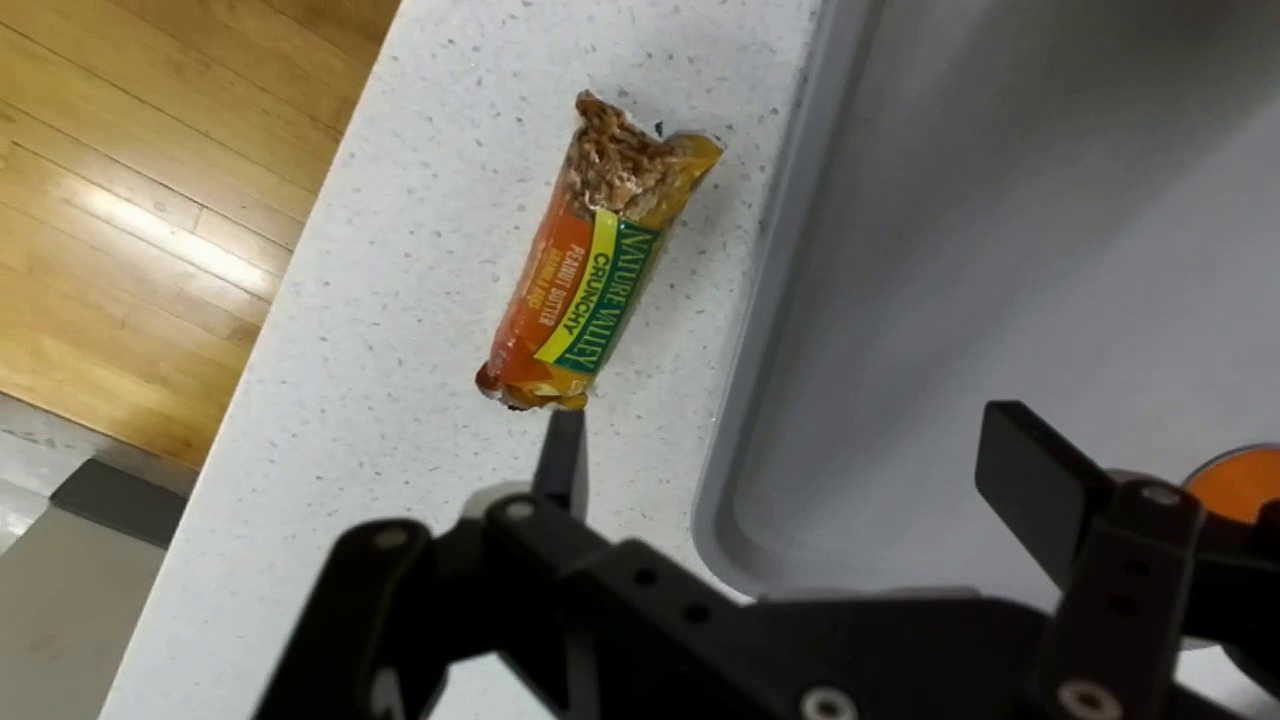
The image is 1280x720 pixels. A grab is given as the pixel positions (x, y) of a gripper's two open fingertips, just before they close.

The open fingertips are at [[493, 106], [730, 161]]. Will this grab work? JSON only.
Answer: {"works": false, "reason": "off_balance"}

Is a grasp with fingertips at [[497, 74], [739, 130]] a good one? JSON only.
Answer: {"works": false, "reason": "off_balance"}

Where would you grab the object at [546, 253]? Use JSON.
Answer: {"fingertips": [[503, 233], [665, 296]]}

